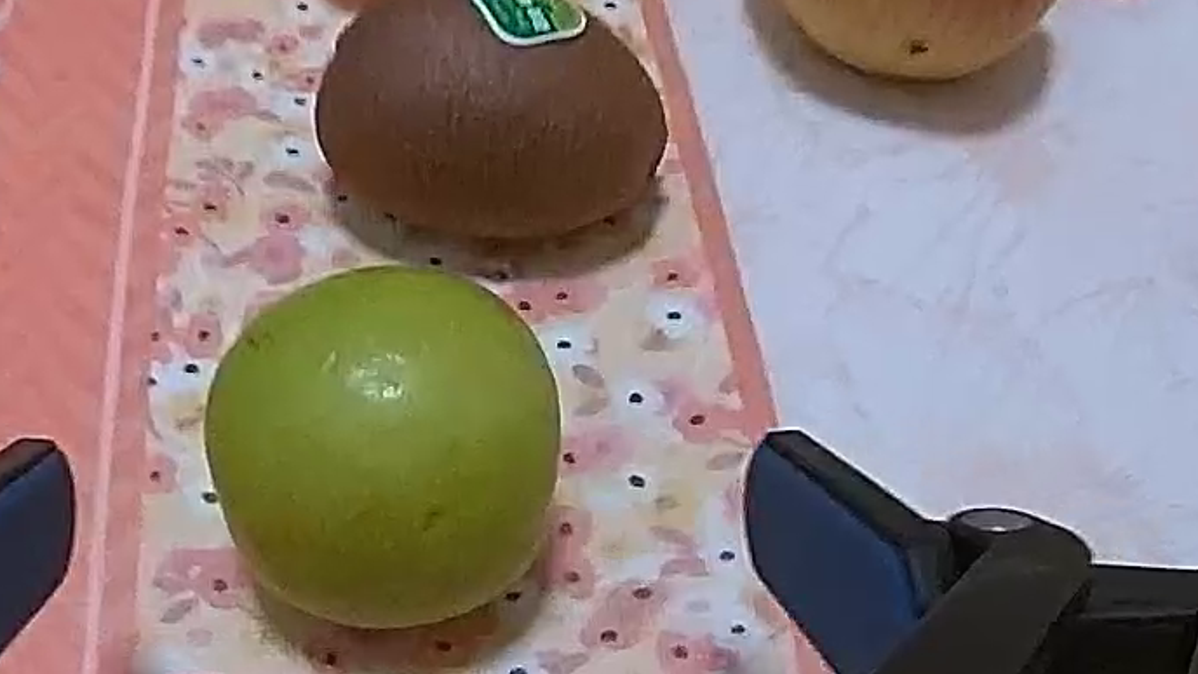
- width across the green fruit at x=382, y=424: 5 cm
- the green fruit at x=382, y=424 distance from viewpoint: 16 cm
